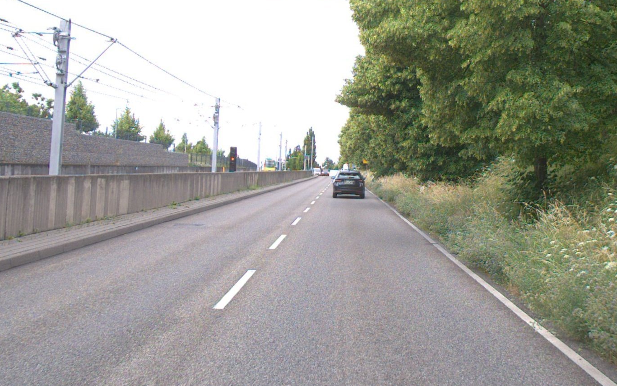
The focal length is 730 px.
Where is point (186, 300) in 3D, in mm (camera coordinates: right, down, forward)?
(-1405, 1183, 8602)

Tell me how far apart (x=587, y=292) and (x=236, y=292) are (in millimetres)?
4216

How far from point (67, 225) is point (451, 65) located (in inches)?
367

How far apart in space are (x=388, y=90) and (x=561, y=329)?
76.0ft

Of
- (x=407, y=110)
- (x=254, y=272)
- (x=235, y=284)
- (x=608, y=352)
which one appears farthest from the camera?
(x=407, y=110)

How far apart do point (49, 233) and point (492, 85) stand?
365 inches

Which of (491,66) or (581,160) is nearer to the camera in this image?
(491,66)

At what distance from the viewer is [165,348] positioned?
6411mm

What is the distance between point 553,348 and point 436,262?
5.84 meters

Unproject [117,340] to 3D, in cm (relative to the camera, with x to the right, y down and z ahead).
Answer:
(-170, 125, 668)

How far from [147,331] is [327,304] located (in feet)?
7.26

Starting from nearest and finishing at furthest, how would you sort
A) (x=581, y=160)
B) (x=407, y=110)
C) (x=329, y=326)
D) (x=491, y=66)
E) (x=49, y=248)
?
(x=329, y=326) → (x=49, y=248) → (x=491, y=66) → (x=581, y=160) → (x=407, y=110)

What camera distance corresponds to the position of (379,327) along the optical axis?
23.5 ft

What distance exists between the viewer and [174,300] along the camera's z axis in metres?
8.64

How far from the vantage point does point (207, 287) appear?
950cm

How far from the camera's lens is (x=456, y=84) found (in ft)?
52.1

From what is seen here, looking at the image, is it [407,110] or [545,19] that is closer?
[545,19]

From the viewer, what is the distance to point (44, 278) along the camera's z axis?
10.3 metres

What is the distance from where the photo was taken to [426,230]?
19285mm

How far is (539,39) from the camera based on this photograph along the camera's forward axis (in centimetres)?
1466

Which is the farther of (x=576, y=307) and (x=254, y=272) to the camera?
(x=254, y=272)

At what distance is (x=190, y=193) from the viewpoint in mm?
27888

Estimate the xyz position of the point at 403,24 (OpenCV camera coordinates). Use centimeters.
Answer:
(200, -340, 1522)
